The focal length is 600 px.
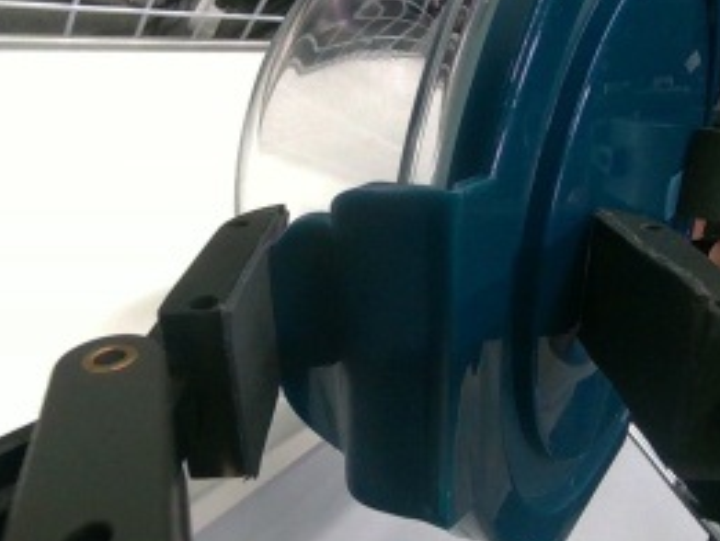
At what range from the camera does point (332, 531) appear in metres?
0.374

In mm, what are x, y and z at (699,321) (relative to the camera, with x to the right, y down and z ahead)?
(45, 7, 77)

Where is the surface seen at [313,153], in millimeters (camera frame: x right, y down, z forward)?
(-10, -24, 126)

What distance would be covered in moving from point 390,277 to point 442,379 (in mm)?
17

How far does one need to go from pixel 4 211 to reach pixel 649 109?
363 mm

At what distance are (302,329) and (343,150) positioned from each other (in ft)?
0.125

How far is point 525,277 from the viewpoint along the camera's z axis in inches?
3.76

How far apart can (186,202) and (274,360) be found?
1.204 feet

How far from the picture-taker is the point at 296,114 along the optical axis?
0.442 ft

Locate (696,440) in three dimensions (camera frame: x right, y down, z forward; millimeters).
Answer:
(47, 24, 80)

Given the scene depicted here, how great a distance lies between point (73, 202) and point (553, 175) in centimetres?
36.9

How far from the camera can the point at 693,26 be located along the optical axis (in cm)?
13.5

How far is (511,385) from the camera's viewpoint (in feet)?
0.337

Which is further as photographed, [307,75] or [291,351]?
[307,75]

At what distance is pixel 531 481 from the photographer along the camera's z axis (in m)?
0.122

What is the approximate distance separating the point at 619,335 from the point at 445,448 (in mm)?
34

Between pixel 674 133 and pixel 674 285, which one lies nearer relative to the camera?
pixel 674 285

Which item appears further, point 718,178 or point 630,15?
point 718,178

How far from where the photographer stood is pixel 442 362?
0.289ft

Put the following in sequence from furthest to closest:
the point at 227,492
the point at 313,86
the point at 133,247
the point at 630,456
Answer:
the point at 630,456 > the point at 133,247 > the point at 227,492 > the point at 313,86

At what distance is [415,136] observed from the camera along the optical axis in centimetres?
9.6

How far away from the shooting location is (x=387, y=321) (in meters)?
0.090

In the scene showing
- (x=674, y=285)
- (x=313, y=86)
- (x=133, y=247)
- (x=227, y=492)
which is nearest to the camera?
(x=674, y=285)
